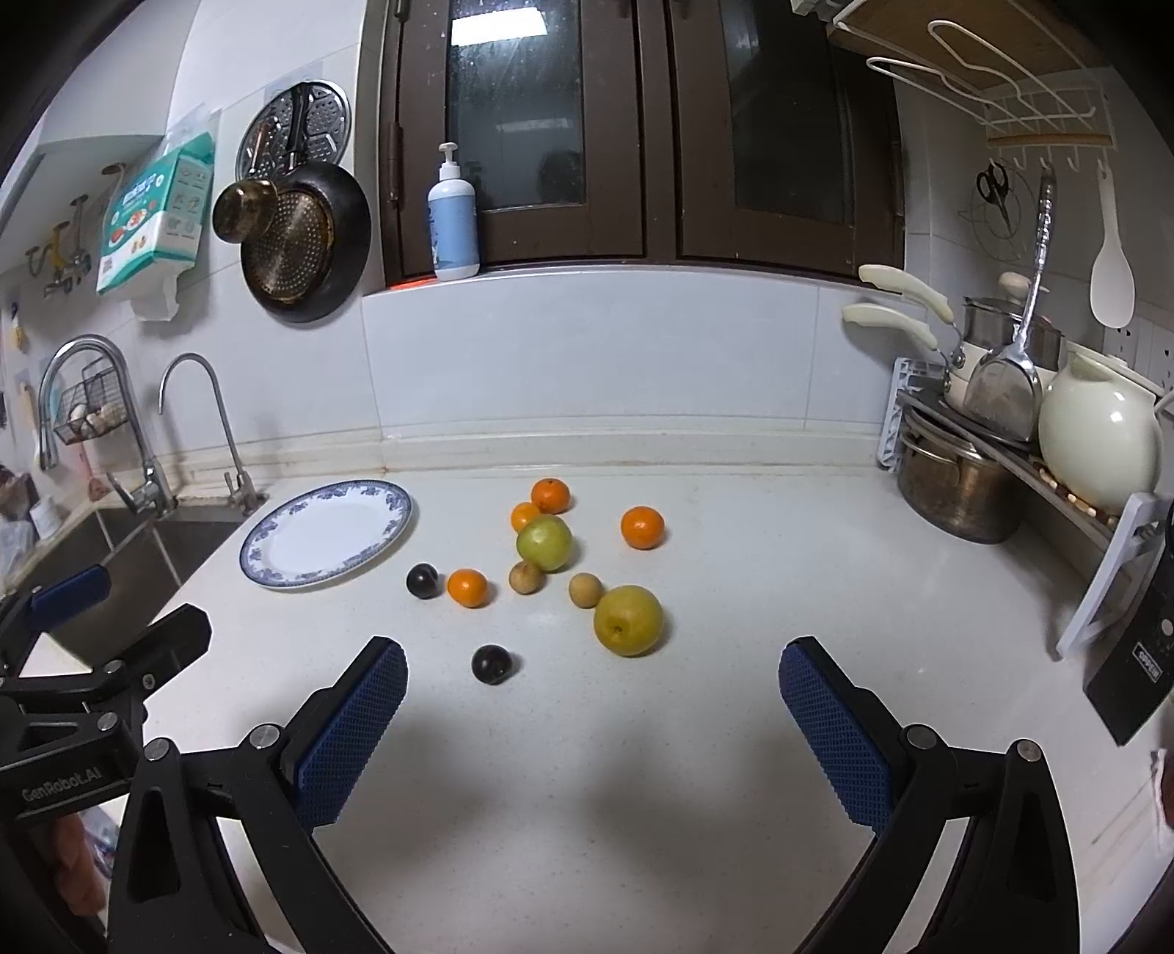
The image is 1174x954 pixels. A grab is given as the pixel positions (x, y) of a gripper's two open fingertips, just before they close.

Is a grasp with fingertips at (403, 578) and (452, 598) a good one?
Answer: No

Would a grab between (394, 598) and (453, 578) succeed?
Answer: Yes

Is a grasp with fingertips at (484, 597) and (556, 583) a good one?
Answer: No

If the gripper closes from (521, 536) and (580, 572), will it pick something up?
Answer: Yes

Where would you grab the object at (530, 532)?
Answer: [[497, 553], [547, 595]]

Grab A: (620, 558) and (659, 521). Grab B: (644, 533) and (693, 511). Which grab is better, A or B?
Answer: A

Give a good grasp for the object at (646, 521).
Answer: [[613, 550], [668, 527]]

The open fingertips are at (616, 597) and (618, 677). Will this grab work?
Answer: Yes

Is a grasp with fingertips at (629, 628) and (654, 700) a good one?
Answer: No

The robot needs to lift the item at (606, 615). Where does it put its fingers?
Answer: [[567, 627], [687, 650]]

